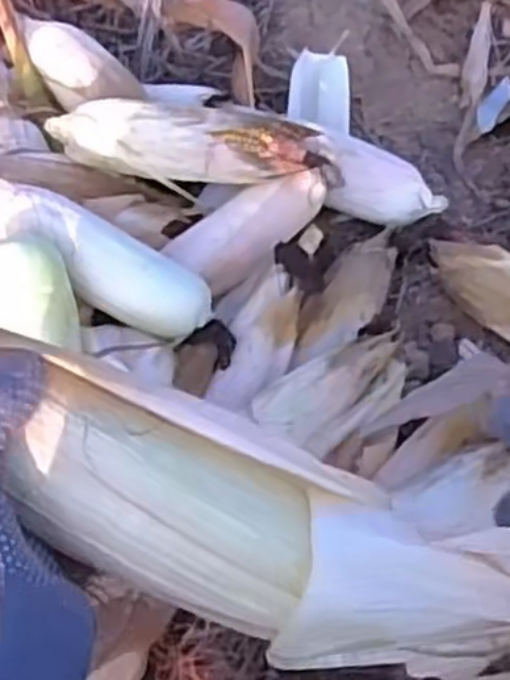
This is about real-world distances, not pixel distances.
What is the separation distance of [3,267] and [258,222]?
0.780 feet

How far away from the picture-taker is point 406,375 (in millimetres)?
810

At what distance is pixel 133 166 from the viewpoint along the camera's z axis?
32.34 inches

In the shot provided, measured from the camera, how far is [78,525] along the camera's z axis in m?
0.31

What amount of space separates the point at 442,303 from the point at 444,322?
0.02 metres

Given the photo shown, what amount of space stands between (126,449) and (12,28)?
0.78m

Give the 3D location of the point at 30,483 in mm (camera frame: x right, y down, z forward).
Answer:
(-75, 48, 300)

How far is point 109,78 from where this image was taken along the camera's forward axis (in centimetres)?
89.6

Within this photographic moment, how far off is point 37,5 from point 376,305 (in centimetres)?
65.5

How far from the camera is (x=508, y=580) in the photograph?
12.22 inches

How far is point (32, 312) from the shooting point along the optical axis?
674mm

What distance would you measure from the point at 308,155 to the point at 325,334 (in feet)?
0.53

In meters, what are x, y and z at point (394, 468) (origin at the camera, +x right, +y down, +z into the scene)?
(0.114, 0.106, 0.737)

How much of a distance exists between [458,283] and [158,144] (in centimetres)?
30.7

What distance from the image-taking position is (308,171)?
0.82m

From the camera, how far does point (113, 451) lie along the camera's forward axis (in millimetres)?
306

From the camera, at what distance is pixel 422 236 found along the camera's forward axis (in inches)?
34.89

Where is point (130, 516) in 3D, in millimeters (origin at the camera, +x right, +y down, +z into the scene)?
(-43, 60, 306)
